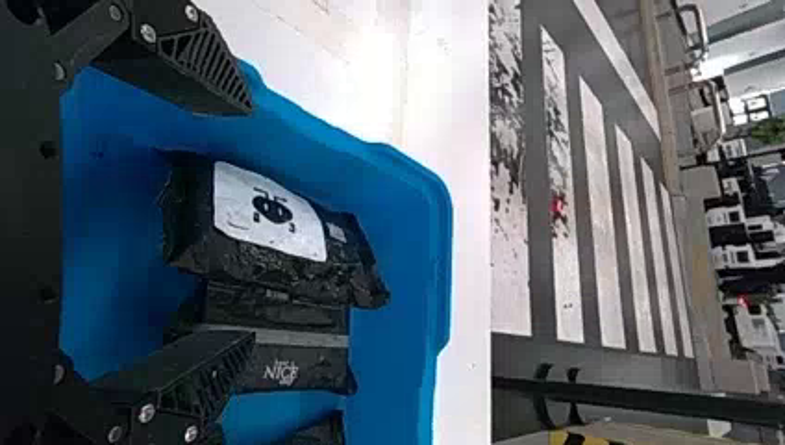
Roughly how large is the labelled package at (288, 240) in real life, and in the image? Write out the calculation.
Real size ≈ 12.9 cm
Edges: (159, 204), (374, 265)
Apparent size = √((374 - 159)² + (265 - 204)²) = 223 px
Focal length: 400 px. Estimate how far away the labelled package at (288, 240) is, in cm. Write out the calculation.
Depth = focal length × real size / apparent size = 400 × 12.9 / 223 = 23.1 cm
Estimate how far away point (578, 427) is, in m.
2.201
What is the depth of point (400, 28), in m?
0.425
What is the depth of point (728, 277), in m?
7.094
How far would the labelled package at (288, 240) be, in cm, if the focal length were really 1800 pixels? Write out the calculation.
Depth = focal length × real size / apparent size = 1800 × 12.9 / 223 = 104.1 cm
